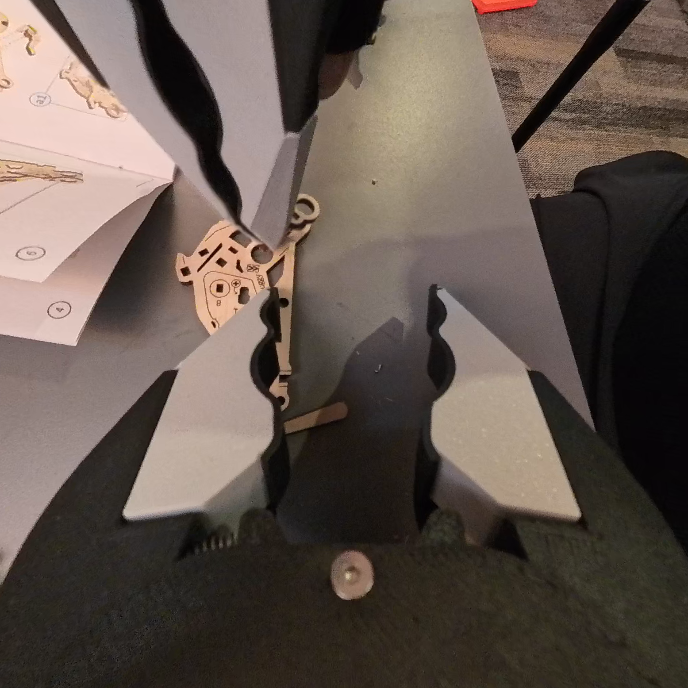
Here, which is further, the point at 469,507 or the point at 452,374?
the point at 452,374

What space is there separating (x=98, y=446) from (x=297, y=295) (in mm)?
100

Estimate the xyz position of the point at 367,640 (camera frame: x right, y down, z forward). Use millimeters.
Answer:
(3, 36, 45)

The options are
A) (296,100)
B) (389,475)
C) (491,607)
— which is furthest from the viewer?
(389,475)

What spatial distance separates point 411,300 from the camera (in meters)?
0.17

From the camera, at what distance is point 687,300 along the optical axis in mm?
178

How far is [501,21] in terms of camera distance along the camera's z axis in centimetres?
127.2

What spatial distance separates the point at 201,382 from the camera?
0.09 meters

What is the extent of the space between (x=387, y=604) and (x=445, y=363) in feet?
0.20

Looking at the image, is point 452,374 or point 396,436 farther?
point 396,436

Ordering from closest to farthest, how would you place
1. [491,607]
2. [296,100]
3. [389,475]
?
1. [491,607]
2. [296,100]
3. [389,475]

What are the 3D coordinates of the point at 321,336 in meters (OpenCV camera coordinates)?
(-0.009, -0.004, 0.157)

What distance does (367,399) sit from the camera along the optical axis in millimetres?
154

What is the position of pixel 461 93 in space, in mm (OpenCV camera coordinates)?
(72, -153, 208)

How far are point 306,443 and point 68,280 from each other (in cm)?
10.2

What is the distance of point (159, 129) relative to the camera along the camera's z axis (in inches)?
4.07

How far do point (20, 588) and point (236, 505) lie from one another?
0.03m

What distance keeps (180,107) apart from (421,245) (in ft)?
0.39

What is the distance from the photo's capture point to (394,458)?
15.0 centimetres

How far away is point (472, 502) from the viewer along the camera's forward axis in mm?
65

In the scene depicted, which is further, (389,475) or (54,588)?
(389,475)

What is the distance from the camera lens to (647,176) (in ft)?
0.85

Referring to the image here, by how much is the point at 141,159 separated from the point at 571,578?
0.20 meters
